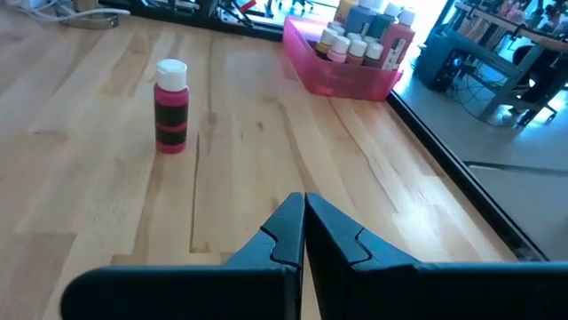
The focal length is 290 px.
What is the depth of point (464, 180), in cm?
40.7
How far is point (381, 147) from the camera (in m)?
0.443
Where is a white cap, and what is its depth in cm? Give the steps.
Location: (172, 68)
Edge pixels: (172, 59), (172, 91)
Size in pixels = 91 − 59 = 32 px
True size ≈ 3.1 cm
Depth = focal length × true size ÷ size in pixels = 290 × 3.1 ÷ 32 = 28.1 cm
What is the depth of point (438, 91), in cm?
333.1
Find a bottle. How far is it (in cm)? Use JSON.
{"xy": [170, 87], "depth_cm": 27.3}
